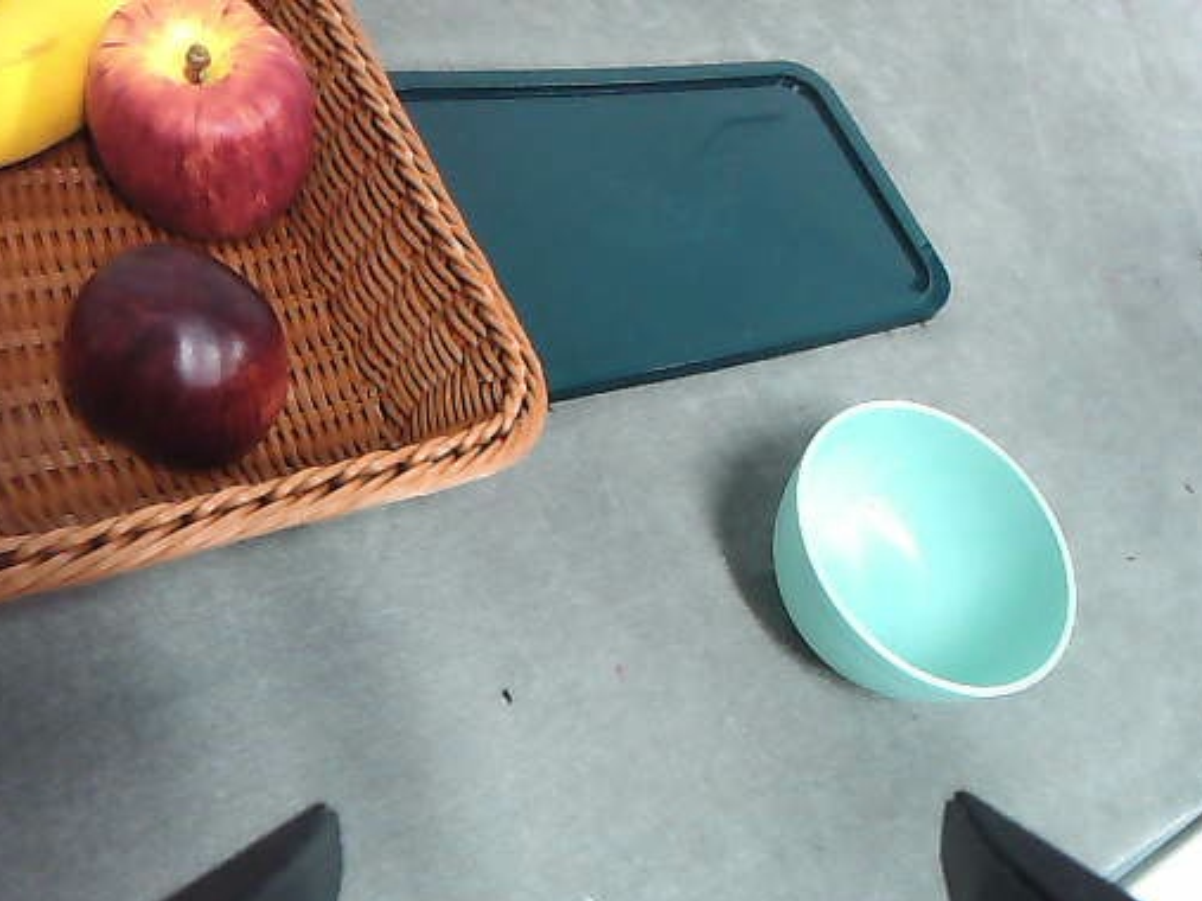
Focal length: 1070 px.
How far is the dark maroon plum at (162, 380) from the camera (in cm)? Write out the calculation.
Real span ≈ 6.1 cm
Opposite edges: (123, 444), (231, 268)
Span in the image = √((231 - 123)² + (444 - 268)²) = 206 px
Depth = focal length × real span / span in the image = 1070 × 6.1 / 206 = 31.7 cm
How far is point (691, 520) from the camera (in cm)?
42.5
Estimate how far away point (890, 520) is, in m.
0.46
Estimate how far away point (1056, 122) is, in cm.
66.4
